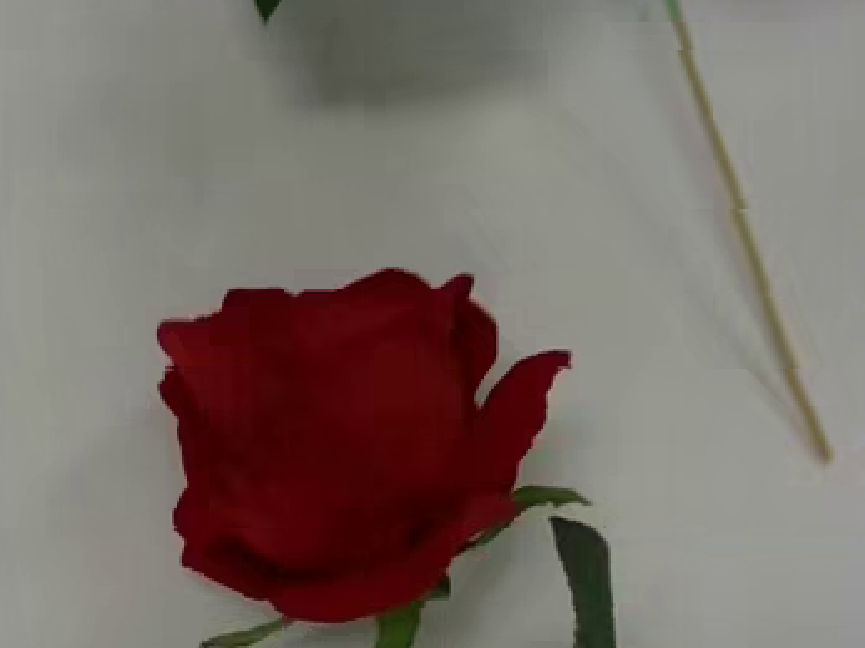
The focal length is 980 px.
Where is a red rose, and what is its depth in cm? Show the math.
Position in the image: (360, 449)
Opposite edges: (354, 283), (390, 607)
Apparent span = √((390 - 354)² + (607 - 283)²) = 326 px
Real span ≈ 6.5 cm
Depth = focal length × real span / apparent span = 980 × 6.5 / 326 = 19.5 cm
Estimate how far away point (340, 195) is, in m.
0.258
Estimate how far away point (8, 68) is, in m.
0.246
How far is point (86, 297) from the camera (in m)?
0.243
